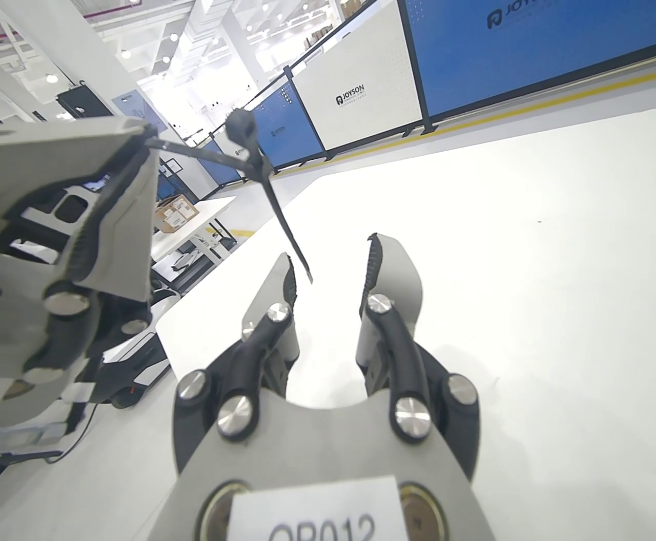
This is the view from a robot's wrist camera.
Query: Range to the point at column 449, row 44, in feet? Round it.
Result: 5 ft.
